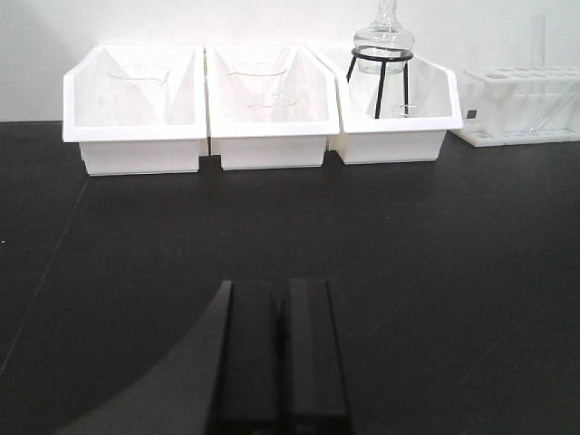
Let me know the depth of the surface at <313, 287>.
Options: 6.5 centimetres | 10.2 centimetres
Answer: 10.2 centimetres
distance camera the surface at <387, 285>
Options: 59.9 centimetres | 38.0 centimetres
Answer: 38.0 centimetres
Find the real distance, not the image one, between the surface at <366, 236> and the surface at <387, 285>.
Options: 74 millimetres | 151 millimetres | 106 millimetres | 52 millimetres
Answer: 74 millimetres
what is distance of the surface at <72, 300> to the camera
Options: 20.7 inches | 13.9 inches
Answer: 13.9 inches
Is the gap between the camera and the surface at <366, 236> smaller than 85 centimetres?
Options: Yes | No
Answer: Yes
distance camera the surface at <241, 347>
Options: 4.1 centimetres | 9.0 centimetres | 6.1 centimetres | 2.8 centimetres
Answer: 9.0 centimetres
